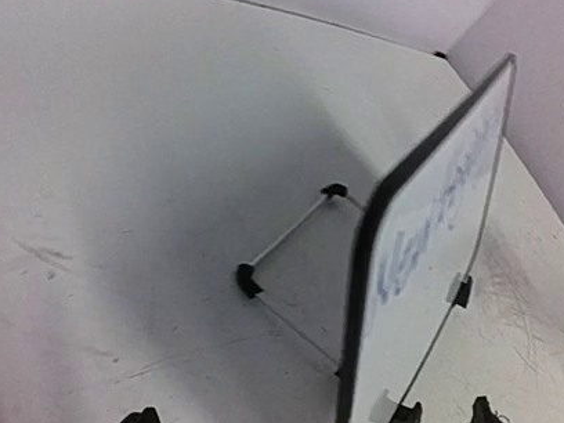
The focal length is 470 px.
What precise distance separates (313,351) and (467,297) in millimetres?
177

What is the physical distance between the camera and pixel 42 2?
0.40 meters

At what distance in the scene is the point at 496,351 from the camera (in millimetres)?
425

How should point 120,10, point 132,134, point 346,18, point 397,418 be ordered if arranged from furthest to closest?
point 346,18, point 120,10, point 132,134, point 397,418

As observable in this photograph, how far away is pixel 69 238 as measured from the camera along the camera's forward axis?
0.29 metres

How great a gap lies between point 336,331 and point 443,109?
0.49 meters

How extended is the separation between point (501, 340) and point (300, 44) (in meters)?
0.44

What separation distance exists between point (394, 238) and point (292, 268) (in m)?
0.21

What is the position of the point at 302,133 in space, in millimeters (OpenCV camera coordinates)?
(20, -80, 480)

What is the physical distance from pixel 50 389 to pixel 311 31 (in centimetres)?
57.0

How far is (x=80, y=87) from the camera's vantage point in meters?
0.37

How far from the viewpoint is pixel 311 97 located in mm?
528

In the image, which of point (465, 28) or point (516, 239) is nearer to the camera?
point (516, 239)

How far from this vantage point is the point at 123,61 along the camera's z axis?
410mm

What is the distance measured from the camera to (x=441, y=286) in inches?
12.03

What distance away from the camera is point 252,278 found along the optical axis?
336 millimetres

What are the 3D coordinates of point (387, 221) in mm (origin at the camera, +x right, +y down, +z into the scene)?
(33, 3, 144)

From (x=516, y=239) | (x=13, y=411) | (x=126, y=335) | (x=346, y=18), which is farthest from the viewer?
(x=346, y=18)

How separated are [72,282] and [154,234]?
71 mm

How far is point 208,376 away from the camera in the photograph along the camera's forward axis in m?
0.28

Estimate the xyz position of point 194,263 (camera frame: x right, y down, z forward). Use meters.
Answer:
(-0.061, 0.036, 0.325)

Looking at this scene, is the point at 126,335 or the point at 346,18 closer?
the point at 126,335
